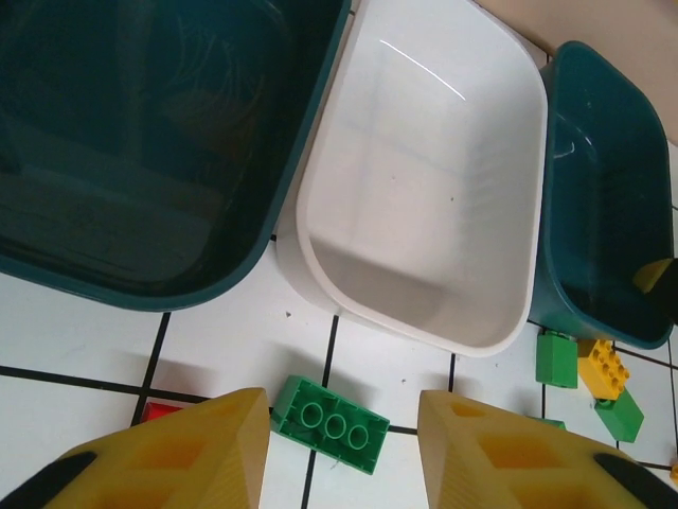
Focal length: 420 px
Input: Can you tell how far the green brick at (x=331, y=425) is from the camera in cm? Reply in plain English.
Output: About 23.6 centimeters.
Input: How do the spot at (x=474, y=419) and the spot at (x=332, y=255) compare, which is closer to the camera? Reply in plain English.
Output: It looks like the spot at (x=474, y=419) is nearer.
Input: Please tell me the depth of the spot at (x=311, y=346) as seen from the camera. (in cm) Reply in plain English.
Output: 25.8 centimeters or so.
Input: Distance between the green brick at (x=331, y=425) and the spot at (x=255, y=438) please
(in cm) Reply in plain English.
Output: The distance is about 16.5 centimeters.
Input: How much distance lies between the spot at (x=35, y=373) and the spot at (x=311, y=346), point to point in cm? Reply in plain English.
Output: About 14.1 centimeters apart.
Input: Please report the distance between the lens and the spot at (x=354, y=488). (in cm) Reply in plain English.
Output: 25.2 centimeters or so.
